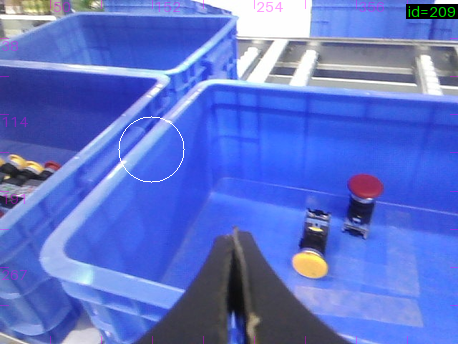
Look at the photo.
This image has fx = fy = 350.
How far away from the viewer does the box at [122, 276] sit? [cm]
22.5cm
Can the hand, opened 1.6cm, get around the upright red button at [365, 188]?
no
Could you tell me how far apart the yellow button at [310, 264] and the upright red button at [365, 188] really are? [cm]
10.8cm
